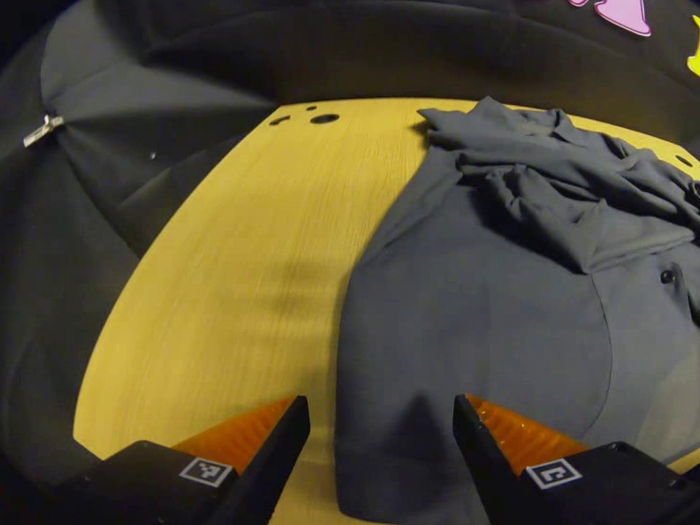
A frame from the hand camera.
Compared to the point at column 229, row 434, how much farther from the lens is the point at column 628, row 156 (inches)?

8.3 inches

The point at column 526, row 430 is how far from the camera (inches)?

3.5 inches

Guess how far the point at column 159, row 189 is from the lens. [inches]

21.6 inches

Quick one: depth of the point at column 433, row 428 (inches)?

5.5 inches

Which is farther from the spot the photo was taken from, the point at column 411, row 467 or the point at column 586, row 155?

the point at column 586, row 155

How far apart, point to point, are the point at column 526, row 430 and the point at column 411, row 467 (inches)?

2.8 inches

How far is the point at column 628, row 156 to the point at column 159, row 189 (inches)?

35.4 inches

